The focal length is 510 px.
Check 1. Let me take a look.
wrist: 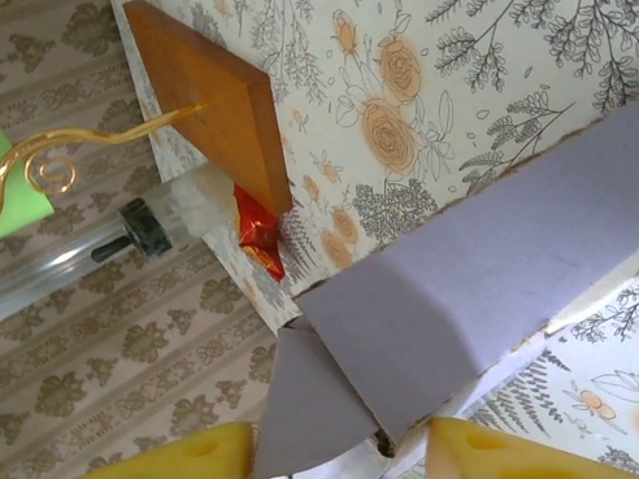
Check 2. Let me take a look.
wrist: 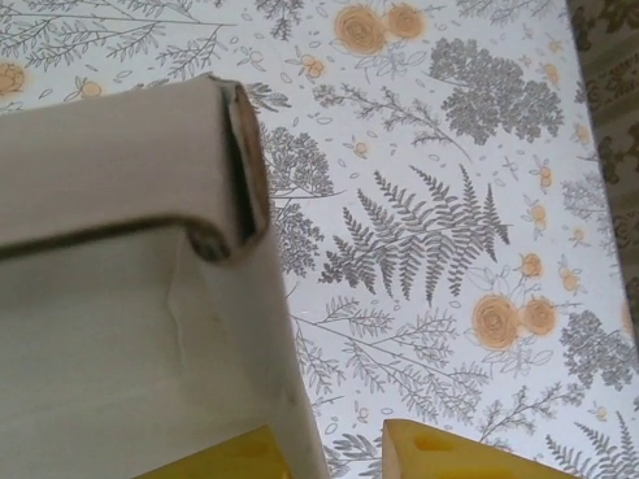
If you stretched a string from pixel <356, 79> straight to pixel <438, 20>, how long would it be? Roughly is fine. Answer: 10 cm
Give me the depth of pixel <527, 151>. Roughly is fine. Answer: 41 cm
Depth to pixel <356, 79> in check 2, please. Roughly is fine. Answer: 37 cm
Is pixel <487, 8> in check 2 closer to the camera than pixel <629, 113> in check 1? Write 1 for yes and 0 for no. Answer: 0
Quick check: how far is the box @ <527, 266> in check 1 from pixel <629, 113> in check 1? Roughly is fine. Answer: 6 cm
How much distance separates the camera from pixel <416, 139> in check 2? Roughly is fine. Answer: 38 cm
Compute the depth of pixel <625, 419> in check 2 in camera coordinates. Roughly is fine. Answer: 39 cm
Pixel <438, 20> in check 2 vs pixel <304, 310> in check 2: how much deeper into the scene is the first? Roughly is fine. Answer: 8 cm
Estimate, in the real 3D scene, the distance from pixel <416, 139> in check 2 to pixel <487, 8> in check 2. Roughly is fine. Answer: 15 cm
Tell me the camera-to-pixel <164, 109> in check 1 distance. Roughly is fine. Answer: 52 cm
